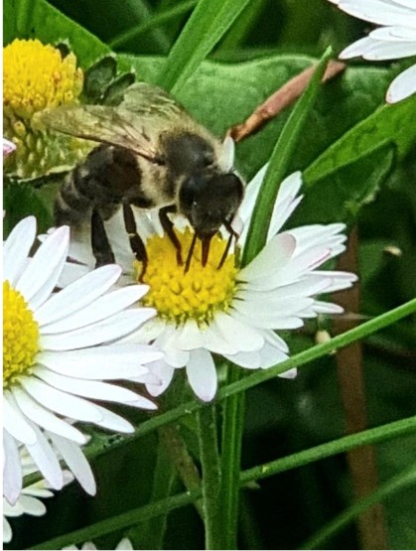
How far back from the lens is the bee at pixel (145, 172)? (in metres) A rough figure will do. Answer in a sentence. The estimated depth of the bee at pixel (145, 172) from the camera is 0.12 m.
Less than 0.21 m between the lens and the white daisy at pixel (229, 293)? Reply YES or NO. YES.
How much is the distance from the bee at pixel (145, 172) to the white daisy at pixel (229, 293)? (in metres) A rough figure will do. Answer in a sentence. A string stretched from the bee at pixel (145, 172) to the white daisy at pixel (229, 293) would measure 0.01 m.
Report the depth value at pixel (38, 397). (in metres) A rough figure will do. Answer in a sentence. The camera sees pixel (38, 397) at a depth of 0.10 m.
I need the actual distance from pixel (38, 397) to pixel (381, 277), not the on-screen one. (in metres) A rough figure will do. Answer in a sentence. The Euclidean distance from pixel (38, 397) to pixel (381, 277) measures 0.05 m.
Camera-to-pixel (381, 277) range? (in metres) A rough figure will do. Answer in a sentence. In camera coordinates, pixel (381, 277) has a depth of 0.14 m.
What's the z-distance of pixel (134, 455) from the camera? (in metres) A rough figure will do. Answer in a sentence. The depth at pixel (134, 455) is 0.13 m.
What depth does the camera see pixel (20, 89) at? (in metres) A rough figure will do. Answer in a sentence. From where the picture was taken, pixel (20, 89) is about 0.12 m away.
